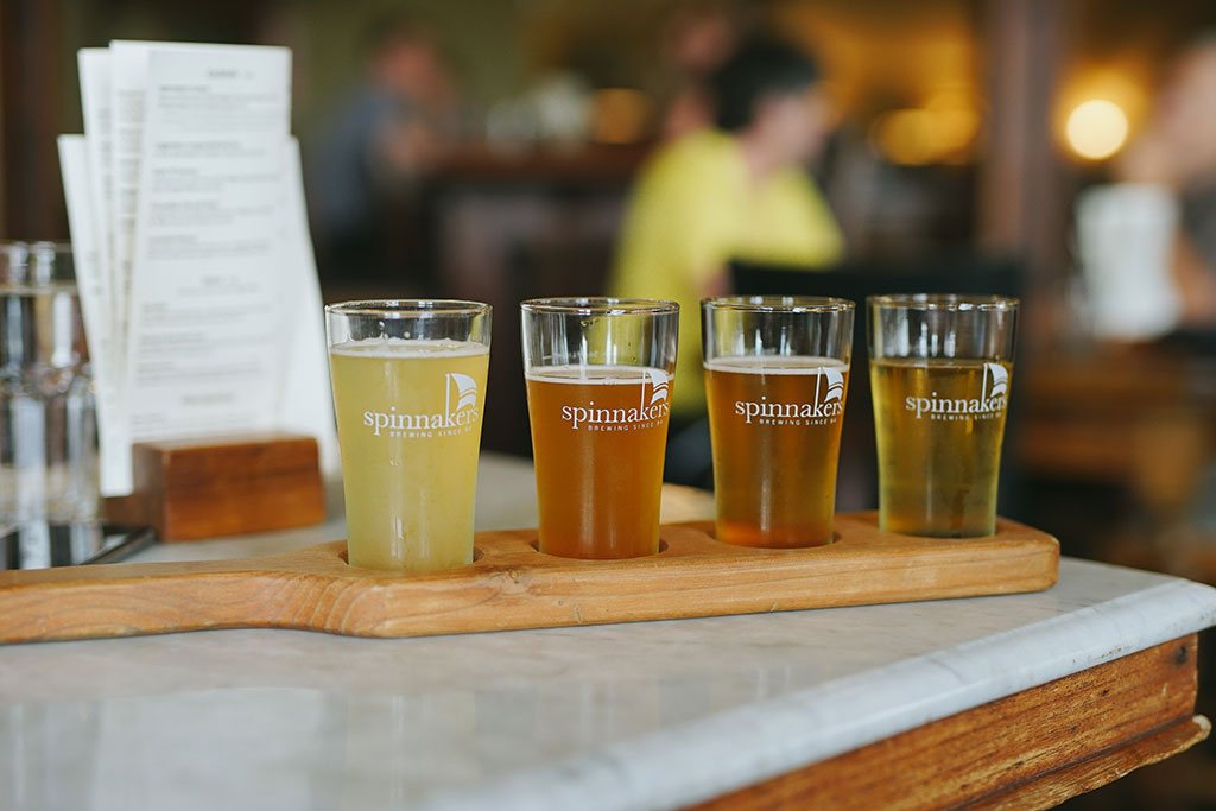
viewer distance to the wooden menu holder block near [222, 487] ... 93.6 centimetres
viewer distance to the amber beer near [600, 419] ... 79.9 centimetres
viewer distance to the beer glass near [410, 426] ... 78.8 centimetres
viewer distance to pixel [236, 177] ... 95.7 centimetres
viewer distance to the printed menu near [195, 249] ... 95.5 centimetres
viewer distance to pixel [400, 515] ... 79.3 centimetres
